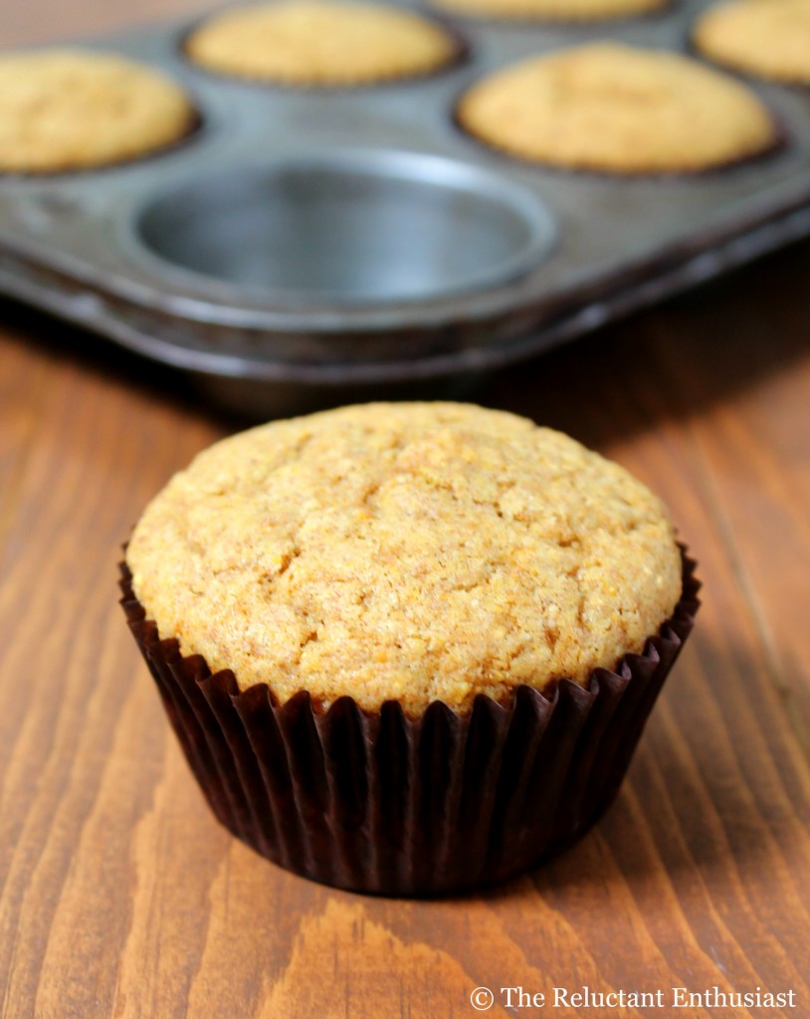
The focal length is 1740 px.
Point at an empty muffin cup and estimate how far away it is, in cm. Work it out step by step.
Position in the image: (349, 228)
Endpoints: (135, 228), (554, 228)
Span in pixels = 554 - 135 = 419 px
Actual span ≈ 7.8 cm
Distance from the camera = focal length · actual span / span in pixels = 1740 · 7.8 / 419 = 32.4 cm
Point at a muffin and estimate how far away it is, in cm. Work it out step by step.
Position in the image: (409, 636)
Endpoints: (131, 624), (678, 648)
Span in pixels = √((678 - 131)² + (648 - 624)²) = 548 px
Actual span ≈ 6.1 cm
Distance from the camera = focal length · actual span / span in pixels = 1740 · 6.1 / 548 = 19.4 cm
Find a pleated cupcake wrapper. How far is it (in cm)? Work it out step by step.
Position in the image: (410, 767)
Endpoints: (194, 771), (630, 759)
Span in pixels = √((630 - 194)² + (771 - 759)²) = 436 px
Actual span ≈ 4.9 cm
Distance from the camera = focal length · actual span / span in pixels = 1740 · 4.9 / 436 = 19.6 cm
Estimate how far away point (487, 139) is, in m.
0.335
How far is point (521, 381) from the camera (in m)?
0.305
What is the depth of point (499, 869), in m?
0.203
